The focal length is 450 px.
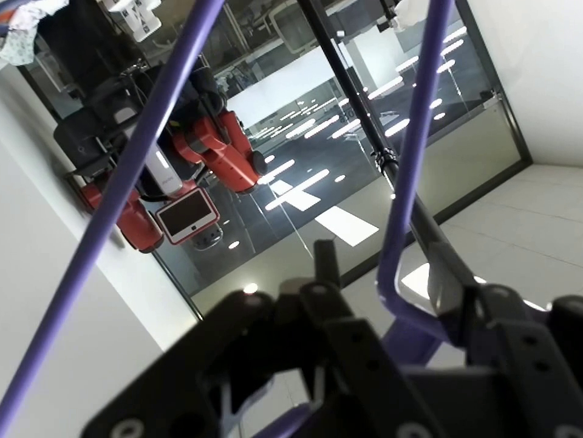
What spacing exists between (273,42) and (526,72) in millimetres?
2250

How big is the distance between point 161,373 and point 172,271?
3.516 meters

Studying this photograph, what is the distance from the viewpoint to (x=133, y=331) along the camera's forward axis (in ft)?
6.393

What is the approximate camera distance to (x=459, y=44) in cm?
327.2

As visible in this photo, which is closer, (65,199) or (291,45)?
(65,199)

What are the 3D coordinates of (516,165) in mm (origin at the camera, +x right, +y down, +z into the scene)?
(1713, -405, 3347)

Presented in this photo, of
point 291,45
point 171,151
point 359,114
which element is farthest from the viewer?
point 291,45

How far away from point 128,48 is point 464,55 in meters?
2.570

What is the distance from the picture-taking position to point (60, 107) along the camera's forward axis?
2597mm

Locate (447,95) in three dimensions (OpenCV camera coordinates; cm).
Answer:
(122.0, -96.4, 344.6)

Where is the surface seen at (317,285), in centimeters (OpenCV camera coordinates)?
(0.8, 1.9, 12.7)

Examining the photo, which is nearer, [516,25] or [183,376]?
[183,376]

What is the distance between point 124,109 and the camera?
201.7 centimetres

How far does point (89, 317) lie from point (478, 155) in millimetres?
2890

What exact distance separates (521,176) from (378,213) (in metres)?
1.089

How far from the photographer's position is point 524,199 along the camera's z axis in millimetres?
2923

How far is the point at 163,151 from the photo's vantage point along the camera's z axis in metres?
2.133

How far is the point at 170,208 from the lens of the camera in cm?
215.2

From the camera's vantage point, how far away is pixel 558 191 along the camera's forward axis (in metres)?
2.781

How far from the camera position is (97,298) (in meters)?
1.882

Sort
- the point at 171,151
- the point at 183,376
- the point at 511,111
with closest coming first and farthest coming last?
1. the point at 183,376
2. the point at 171,151
3. the point at 511,111

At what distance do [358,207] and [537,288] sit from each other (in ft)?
6.312

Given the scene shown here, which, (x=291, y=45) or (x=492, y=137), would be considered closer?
(x=492, y=137)
